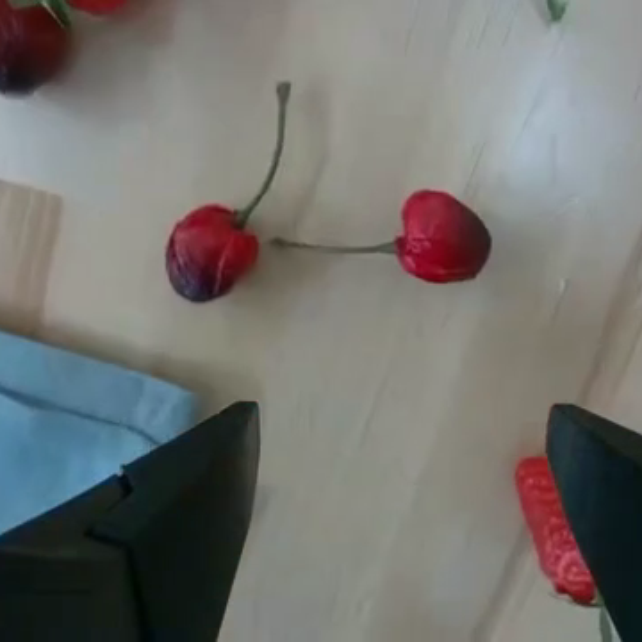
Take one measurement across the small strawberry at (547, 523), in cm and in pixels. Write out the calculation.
Actual span ≈ 3.5 cm
Opposite edges: (523, 459), (578, 602)
Span in pixels = sqrt((578 - 523)^2 + (602 - 459)^2) = 153 px
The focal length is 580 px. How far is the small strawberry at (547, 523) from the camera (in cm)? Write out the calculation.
Distance from the camera = focal length * actual span / span in pixels = 580 * 3.5 / 153 = 13.3 cm
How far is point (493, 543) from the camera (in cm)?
15.8
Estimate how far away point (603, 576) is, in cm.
8.8
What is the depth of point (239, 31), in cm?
13.4
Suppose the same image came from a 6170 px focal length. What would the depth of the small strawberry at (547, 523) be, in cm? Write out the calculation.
Distance from the camera = focal length * actual span / span in pixels = 6170 * 3.5 / 153 = 141.1 cm
